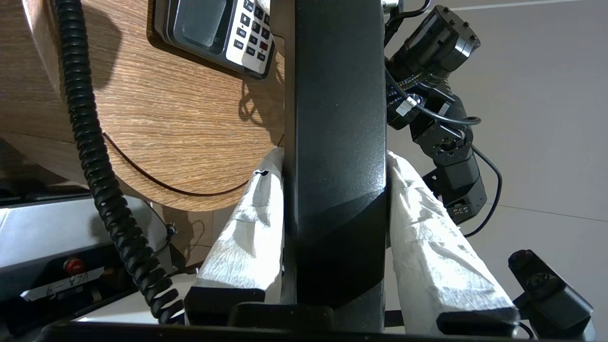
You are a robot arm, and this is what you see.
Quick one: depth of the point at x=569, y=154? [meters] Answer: Somewhere near 0.64 meters.
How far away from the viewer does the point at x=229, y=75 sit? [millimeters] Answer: Roughly 368 millimeters.
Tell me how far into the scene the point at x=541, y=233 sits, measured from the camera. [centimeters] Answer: Roughly 66 centimeters from the viewpoint.
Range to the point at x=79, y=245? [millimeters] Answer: 521 millimeters or so.
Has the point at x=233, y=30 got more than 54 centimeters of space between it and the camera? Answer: no
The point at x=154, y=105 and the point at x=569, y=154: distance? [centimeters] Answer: That's roughly 77 centimeters.
